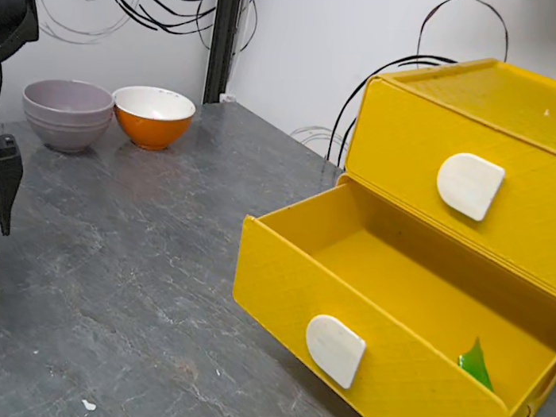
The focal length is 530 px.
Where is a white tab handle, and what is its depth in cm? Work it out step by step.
Pixel: (334, 344)
Endpoints: (307, 328), (358, 368)
Span in pixels = sqrt((358 - 307)^2 + (368 - 328)^2) = 65 px
Real span ≈ 3.6 cm
Distance = focal length * real span / span in pixels = 530 * 3.6 / 65 = 29.4 cm
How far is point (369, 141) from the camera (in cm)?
39.3
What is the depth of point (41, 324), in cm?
44.0
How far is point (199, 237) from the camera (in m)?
0.591
